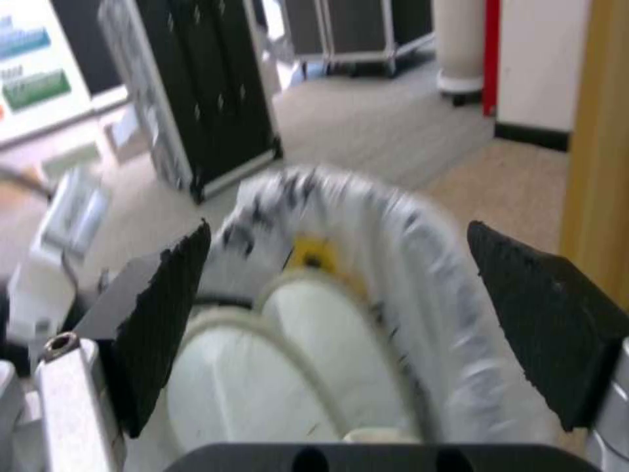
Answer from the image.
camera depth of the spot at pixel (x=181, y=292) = 9.9 centimetres.
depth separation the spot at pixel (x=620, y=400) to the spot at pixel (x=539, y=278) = 2.0 centimetres.
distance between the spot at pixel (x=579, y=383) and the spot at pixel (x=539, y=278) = 2.2 centimetres.
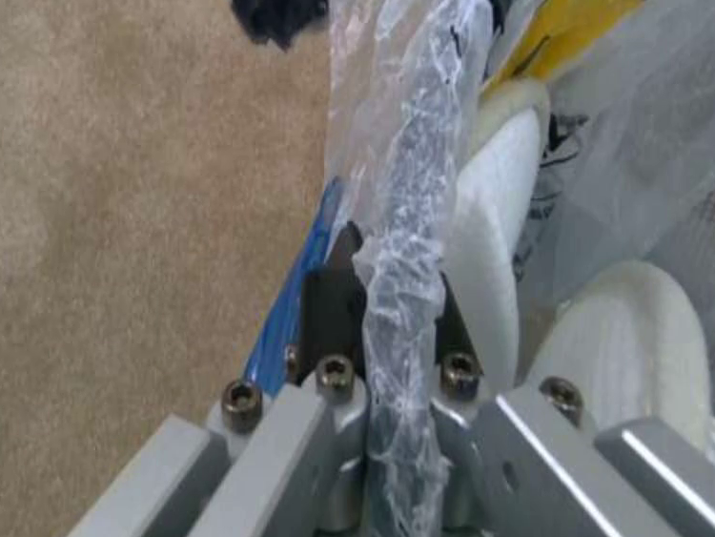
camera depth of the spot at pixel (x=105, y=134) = 45.6 centimetres.
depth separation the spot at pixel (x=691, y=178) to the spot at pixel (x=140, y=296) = 20.7 centimetres.
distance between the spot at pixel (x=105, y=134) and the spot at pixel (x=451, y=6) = 44.9 centimetres.
